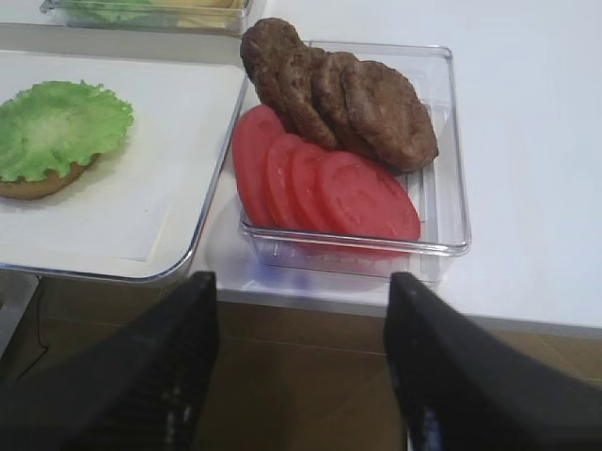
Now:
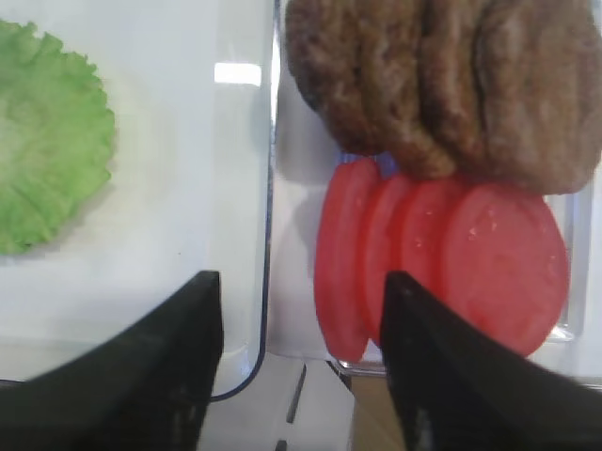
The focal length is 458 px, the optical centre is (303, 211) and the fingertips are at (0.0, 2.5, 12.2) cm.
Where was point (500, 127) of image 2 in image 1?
[353, 102]
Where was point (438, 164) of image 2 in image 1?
[323, 129]
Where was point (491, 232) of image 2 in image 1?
[357, 177]
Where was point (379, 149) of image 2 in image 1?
[288, 117]
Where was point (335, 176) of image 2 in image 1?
[248, 112]
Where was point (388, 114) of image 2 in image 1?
[290, 86]
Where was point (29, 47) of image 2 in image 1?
[94, 93]
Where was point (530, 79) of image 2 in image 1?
[371, 90]
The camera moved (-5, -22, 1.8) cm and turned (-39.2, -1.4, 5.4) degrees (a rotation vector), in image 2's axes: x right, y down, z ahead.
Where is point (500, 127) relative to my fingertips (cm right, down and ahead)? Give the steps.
Same point in image 1: (353, 102)
Lens distortion: small
With the camera's turn undone = (353, 102) rotated by (39.2, 1.4, -5.4) degrees = (360, -399)
Parallax in y = -399 - 127 = -526 px
Pixels from centre = -399 - 211 = -610 px
Depth = (focal length * move down - pixels from centre * move ahead) / parallax = (458 * (-22) - (-610) * 1.8) / (-526) = (-10076 - (-1098)) / (-526) = -8978 / (-526) = 17.1 cm
Right of the camera = (x - centre x) * depth / focal length = (500 - 303) * 17.1 / 458 = 7.4 cm
Down from the camera = (y - centre y) * depth / focal length = (127 - 211) * 17.1 / 458 = -3.1 cm
Offset = (right, down, depth) - fingertips = (7.4, -3.1, 17.1) - (0.0, 2.5, 12.2) = (7.4, -5.6, 4.9) cm
Would closing now pinch that exact spot? no
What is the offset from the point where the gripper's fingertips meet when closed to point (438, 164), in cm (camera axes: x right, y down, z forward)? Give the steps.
Same point in image 1: (323, 129)
Lens distortion: small
With the camera's turn undone = (323, 129) rotated by (39.2, 1.4, -5.4) degrees = (316, -326)
Parallax in y = -326 - 164 = -490 px
Pixels from centre = -326 - 211 = -537 px
Depth = (focal length * move down - pixels from centre * move ahead) / parallax = (458 * (-22) - (-537) * 1.8) / (-490) = (-10076 - (-966.6)) / (-490) = -9109.4 / (-490) = 18.6 cm
Right of the camera = (x - centre x) * depth / focal length = (438 - 303) * 18.6 / 458 = 5.5 cm
Down from the camera = (y - centre y) * depth / focal length = (164 - 211) * 18.6 / 458 = -1.9 cm
Offset = (right, down, depth) - fingertips = (5.5, -1.9, 18.6) - (0.0, 2.5, 12.2) = (5.5, -4.4, 6.4) cm
Would closing now pinch that exact spot? no
